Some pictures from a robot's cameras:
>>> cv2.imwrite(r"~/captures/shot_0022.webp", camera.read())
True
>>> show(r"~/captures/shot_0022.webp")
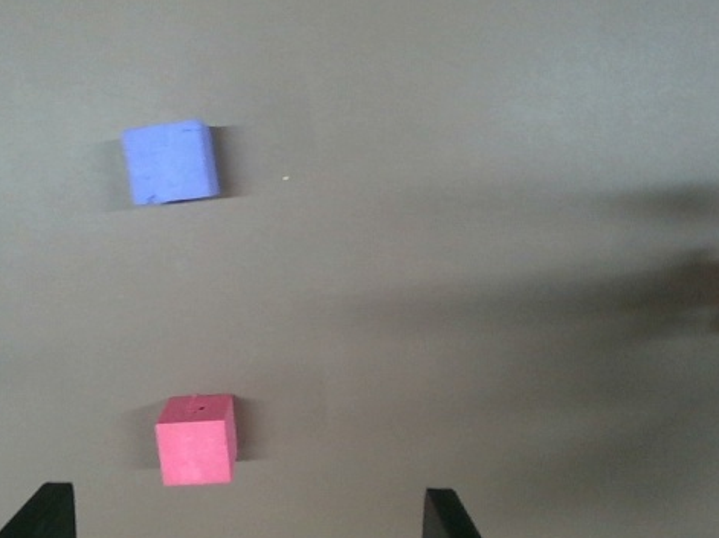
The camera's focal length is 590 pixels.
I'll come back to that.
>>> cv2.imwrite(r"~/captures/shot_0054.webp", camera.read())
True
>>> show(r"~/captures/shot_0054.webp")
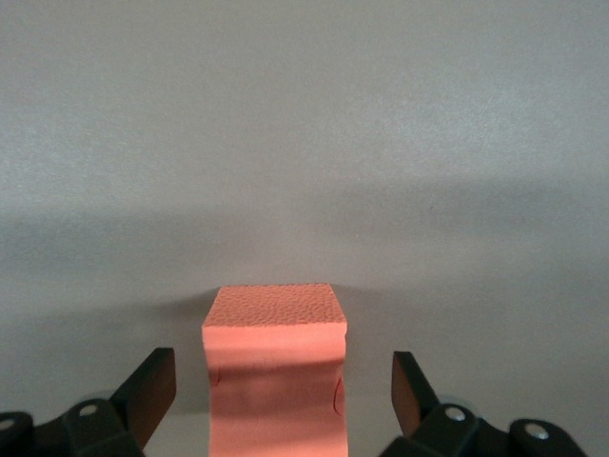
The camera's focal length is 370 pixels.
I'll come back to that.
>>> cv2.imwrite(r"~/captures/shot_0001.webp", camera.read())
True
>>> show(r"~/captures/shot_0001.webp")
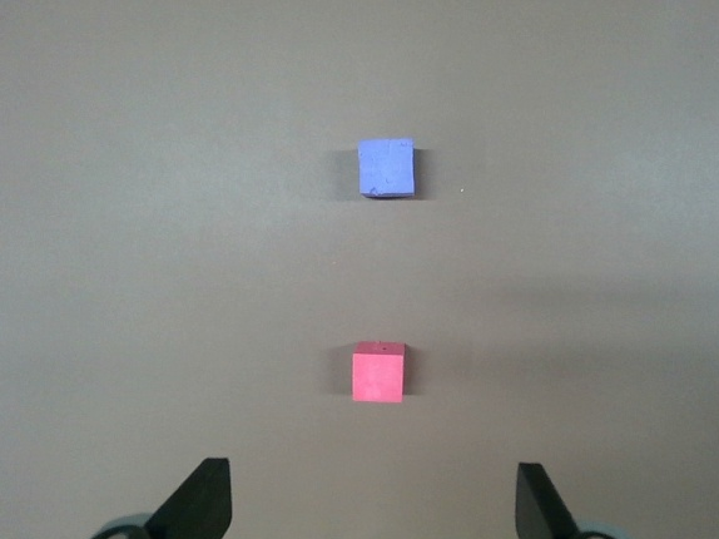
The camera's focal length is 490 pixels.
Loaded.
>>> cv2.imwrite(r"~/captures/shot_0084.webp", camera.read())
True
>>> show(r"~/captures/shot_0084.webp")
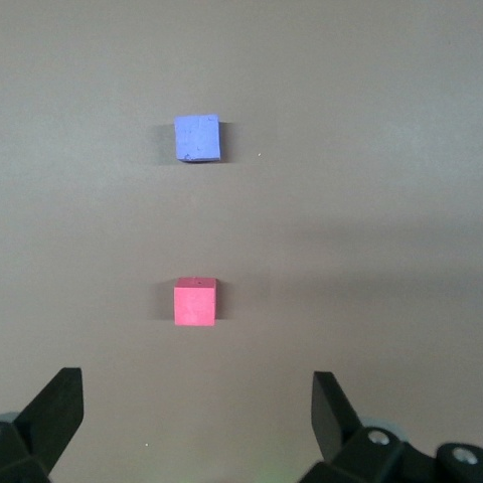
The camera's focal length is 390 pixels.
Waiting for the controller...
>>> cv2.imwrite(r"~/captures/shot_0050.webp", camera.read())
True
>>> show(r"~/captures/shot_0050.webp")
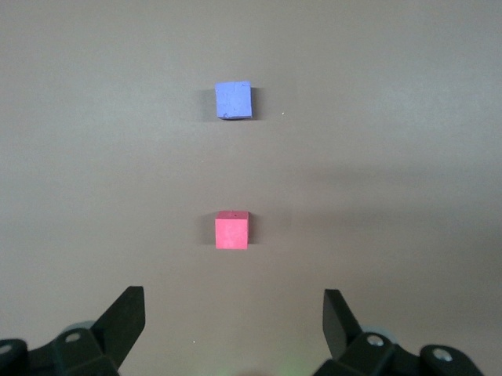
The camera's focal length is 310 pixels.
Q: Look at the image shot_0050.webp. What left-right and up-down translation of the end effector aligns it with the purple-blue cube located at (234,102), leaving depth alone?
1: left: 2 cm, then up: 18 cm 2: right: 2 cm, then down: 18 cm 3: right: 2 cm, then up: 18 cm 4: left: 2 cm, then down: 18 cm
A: 1
